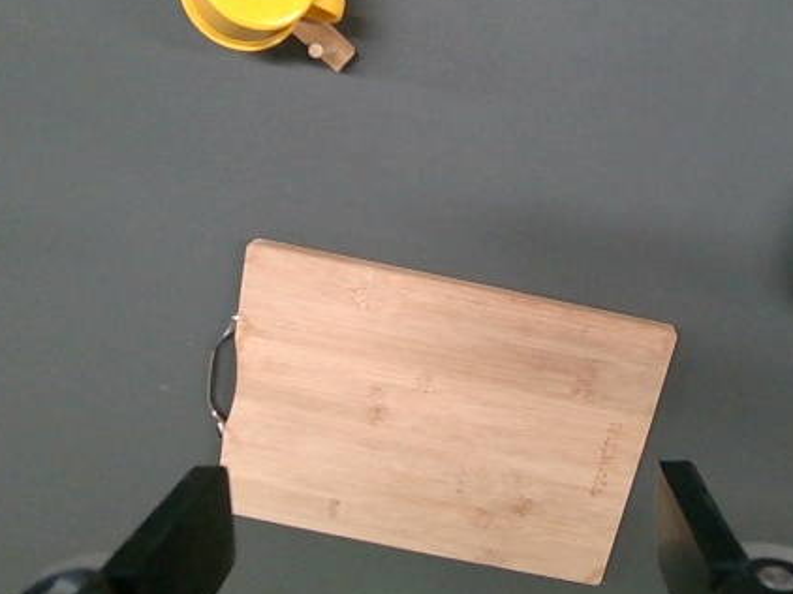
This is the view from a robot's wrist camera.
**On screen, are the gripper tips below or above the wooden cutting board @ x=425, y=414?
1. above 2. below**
2

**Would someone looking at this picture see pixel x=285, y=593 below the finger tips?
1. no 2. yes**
2

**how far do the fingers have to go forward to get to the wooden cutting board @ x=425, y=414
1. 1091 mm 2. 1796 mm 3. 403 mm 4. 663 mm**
3

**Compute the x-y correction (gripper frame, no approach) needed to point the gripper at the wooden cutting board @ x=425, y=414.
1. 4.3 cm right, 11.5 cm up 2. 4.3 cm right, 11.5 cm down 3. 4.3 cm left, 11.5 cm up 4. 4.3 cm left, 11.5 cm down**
4

